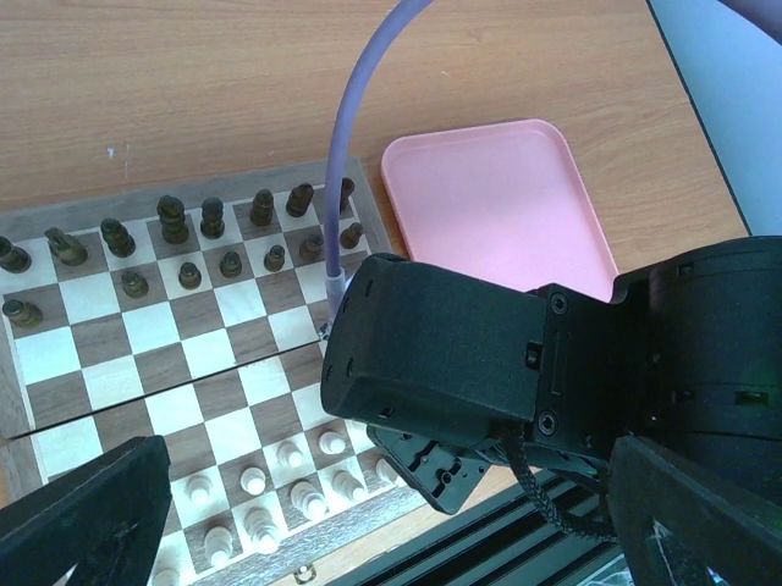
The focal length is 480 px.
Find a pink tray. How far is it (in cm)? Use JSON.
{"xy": [493, 206], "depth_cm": 47.3}
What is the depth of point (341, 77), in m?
0.45
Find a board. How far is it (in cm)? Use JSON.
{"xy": [210, 366], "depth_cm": 33.0}
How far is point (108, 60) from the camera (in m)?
0.38
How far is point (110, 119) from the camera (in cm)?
36.9
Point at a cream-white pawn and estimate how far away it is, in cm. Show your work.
Position in the image: (264, 534)
Edges: (252, 508), (273, 551)
Span in pixels = √((273 - 252)² + (551 - 508)²) = 48 px
True span ≈ 3.0 cm
Depth = focal length × true span / span in pixels = 480 × 3.0 / 48 = 30.0 cm
